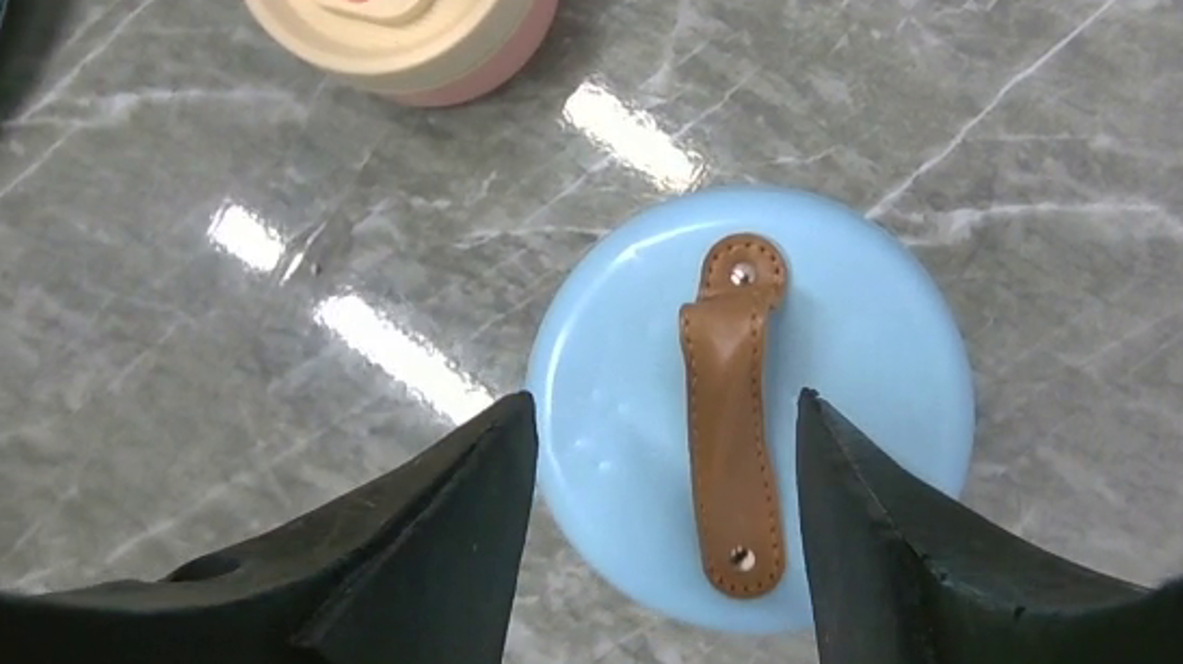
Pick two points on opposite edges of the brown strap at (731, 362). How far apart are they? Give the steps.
Physical size ≈ 8.3 cm
Endpoints: (730, 595), (733, 236)
Size in pixels = √((733 - 730)² + (595 - 236)²) = 359 px
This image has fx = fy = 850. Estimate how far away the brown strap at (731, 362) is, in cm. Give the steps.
Depth = focal length · physical size / size in pixels = 850 · 8.3 / 359 = 19.7 cm
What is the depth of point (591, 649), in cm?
37.4
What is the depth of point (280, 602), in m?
0.064
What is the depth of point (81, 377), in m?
0.395
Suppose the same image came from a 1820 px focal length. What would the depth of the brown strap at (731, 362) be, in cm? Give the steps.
Depth = focal length · physical size / size in pixels = 1820 · 8.3 / 359 = 42.1 cm
